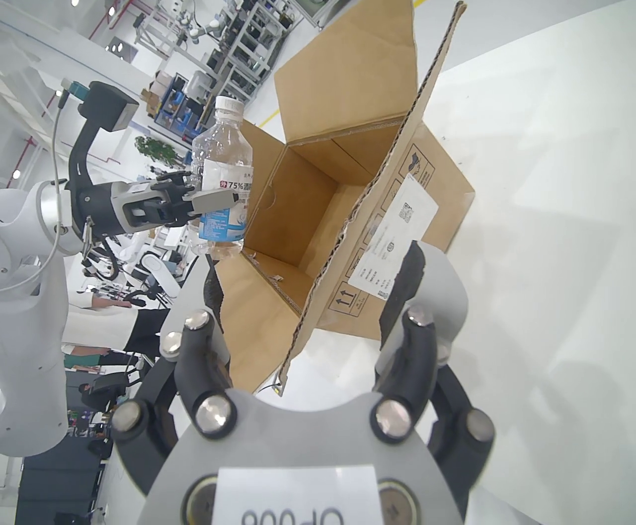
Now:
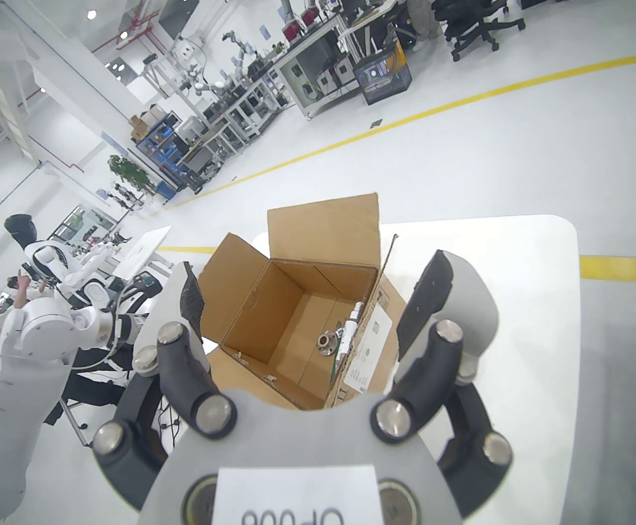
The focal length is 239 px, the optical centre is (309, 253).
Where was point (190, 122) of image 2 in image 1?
[196, 78]
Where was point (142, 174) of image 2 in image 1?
[169, 149]
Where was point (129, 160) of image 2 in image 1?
[153, 138]
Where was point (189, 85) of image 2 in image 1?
[184, 37]
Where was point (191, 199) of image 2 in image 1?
hidden
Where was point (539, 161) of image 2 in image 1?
out of view
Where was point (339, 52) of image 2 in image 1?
out of view
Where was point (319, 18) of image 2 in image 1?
out of view
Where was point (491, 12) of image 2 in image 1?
out of view
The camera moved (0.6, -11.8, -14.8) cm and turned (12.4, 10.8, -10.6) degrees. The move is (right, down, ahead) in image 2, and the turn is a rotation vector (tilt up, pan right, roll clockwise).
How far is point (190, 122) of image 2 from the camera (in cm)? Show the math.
Same point in image 1: (196, 78)
Lens distortion: too large to triangulate
Depth by eye ≈ 539.5 cm
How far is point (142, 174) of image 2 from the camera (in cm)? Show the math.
Same point in image 1: (169, 149)
Lens distortion: small
Without the rotation = (169, 149) rotated by (-12.4, -10.8, 10.6) degrees = (135, 168)
Shift in x = 135 − 142 = -7 px, too small to triangulate
Depth by eye ≈ 599.9 cm
